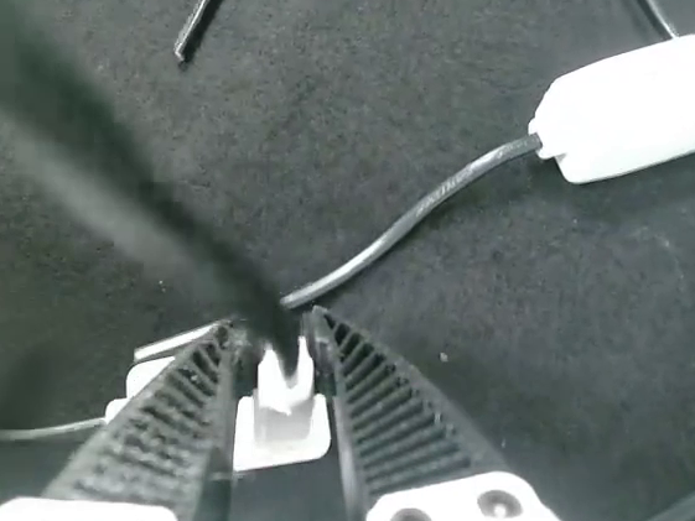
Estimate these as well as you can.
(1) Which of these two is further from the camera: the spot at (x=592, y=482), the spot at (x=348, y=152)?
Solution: The spot at (x=348, y=152)
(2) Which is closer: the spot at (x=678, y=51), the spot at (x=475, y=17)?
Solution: The spot at (x=678, y=51)
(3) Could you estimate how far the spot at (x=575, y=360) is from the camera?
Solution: ~0.158 metres
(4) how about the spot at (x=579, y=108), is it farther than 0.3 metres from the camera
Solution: No
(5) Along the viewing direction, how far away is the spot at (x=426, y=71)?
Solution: ~0.186 metres
